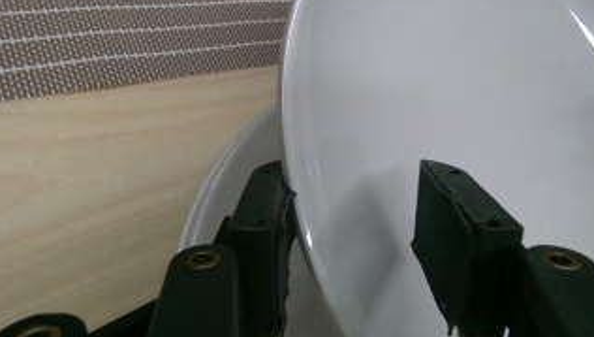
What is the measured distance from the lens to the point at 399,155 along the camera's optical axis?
112mm

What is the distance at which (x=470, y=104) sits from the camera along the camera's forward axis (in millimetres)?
144

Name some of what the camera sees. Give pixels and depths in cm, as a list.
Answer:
- plate (487, 72): 15.4 cm

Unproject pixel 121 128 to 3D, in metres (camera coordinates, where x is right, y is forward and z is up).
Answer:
(-0.066, 0.158, 0.015)

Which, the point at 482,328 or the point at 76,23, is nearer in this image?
the point at 482,328

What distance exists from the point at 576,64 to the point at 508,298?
0.152 meters

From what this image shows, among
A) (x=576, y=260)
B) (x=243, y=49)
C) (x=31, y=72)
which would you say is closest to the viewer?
(x=576, y=260)

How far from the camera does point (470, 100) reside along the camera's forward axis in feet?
0.475

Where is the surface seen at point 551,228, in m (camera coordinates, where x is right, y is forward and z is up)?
(0.098, 0.150, -0.023)

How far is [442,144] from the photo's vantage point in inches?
5.11

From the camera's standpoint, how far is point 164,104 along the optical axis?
0.551 ft

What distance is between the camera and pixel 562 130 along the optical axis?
6.48 inches

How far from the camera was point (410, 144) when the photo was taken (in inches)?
4.64

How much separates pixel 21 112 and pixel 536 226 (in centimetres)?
19.1

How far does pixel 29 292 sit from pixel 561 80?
0.213m

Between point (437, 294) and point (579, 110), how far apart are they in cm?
13.7

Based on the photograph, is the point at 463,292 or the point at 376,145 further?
the point at 376,145

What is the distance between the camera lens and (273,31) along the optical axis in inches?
8.08
